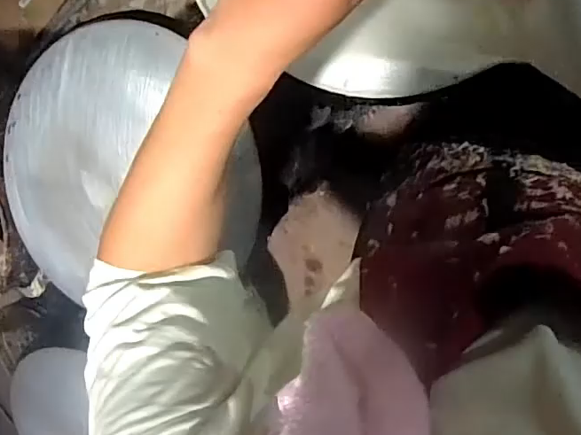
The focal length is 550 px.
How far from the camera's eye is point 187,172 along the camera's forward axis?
1.051ft

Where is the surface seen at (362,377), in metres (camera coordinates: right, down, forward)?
(0.027, 0.062, 0.206)

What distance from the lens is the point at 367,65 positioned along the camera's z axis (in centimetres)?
55.6

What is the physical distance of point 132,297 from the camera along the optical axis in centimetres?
33.1

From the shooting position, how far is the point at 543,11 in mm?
230

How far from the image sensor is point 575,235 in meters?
0.311

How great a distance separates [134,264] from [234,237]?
0.293 meters

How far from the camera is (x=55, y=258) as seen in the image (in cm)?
70.7

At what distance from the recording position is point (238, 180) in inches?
24.84

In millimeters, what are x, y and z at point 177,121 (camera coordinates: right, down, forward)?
(-66, -53, 306)

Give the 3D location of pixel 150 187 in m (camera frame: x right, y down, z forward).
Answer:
(-0.087, -0.018, 0.329)

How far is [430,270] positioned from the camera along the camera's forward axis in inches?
12.35

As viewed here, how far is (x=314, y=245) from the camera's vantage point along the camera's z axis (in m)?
1.441
